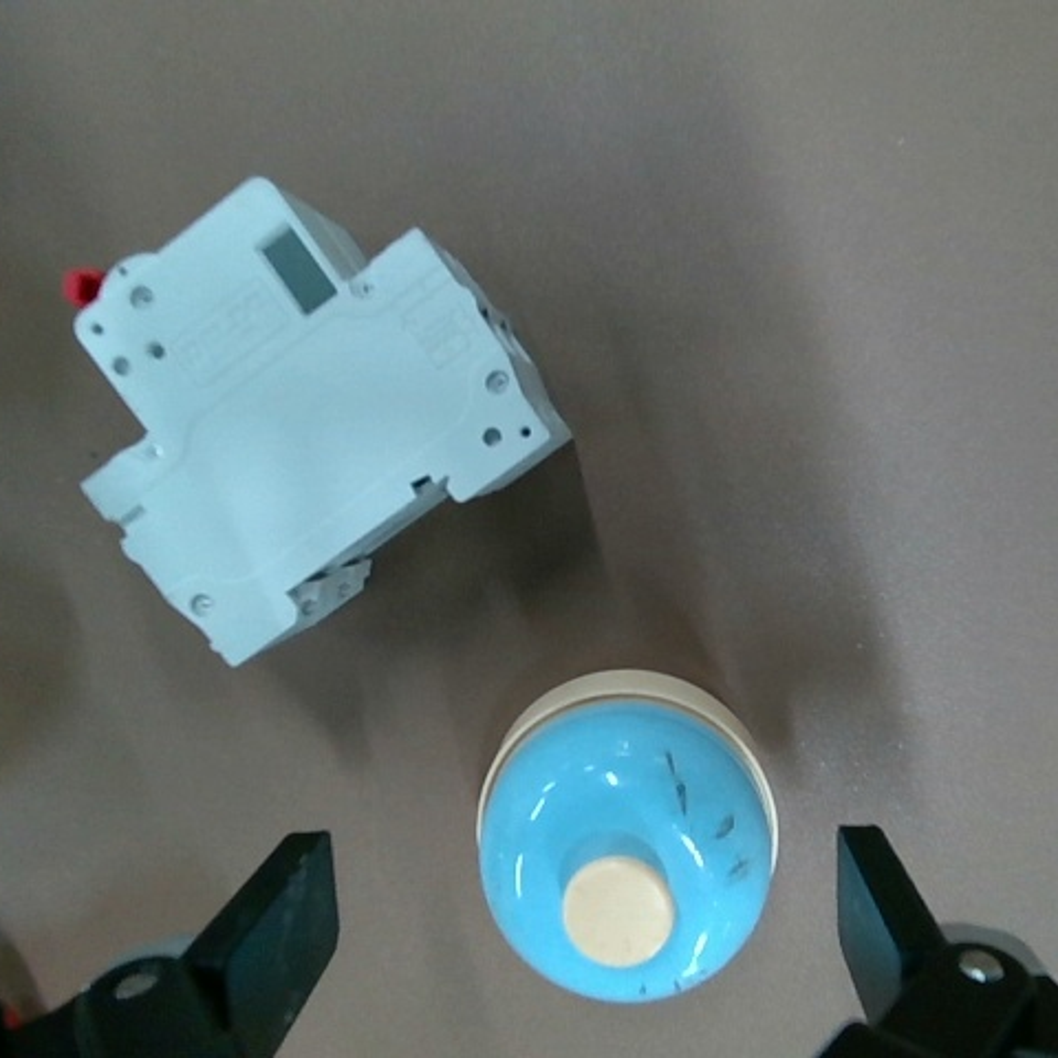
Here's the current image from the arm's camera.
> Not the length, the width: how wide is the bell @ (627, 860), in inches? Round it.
Maybe 2 inches.
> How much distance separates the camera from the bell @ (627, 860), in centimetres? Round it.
Somewhere near 15 centimetres.
